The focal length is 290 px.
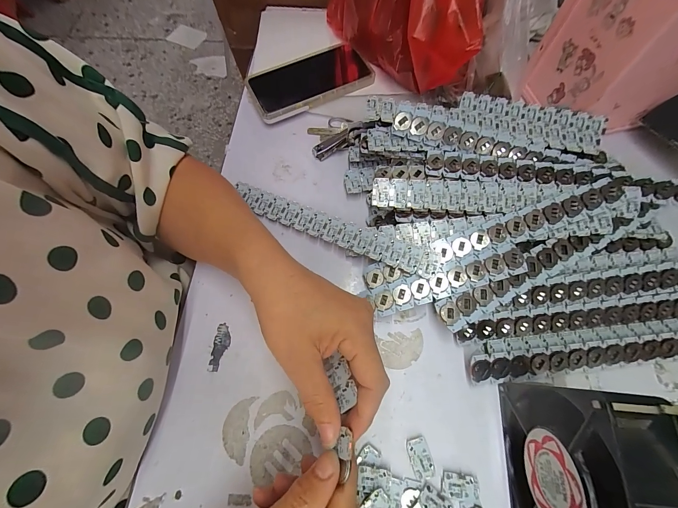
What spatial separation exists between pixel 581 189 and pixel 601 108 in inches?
4.89

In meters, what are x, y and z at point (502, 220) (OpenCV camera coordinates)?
(0.161, -0.034, 0.285)

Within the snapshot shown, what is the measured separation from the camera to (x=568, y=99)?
33.8cm

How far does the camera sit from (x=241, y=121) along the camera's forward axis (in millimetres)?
401

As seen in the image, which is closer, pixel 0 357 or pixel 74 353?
pixel 0 357

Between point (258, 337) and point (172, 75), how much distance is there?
1.846 meters

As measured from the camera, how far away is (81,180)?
202mm

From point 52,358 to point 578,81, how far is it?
53.0 centimetres

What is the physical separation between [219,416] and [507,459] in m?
0.260

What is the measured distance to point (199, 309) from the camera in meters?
0.304

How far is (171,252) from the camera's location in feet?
1.117

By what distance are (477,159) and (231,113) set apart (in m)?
1.411

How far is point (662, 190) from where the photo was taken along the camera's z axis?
0.276 m

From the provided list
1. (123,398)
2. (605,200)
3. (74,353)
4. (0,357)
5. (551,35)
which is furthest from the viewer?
(551,35)

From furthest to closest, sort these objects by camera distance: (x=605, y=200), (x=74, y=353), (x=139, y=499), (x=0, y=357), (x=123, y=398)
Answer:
(x=605, y=200) → (x=139, y=499) → (x=123, y=398) → (x=74, y=353) → (x=0, y=357)

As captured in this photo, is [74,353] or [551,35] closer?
[74,353]

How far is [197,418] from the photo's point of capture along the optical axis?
0.875 ft

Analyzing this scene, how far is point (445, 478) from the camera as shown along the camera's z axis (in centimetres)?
24.4

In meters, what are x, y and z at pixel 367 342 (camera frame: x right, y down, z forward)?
(0.018, 0.058, 0.187)

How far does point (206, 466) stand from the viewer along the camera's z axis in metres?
0.252

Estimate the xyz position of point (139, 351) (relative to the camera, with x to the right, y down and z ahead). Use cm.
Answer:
(-14.6, 7.1, 21.2)

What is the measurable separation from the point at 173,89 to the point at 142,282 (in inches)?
67.00

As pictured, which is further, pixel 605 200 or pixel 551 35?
pixel 551 35
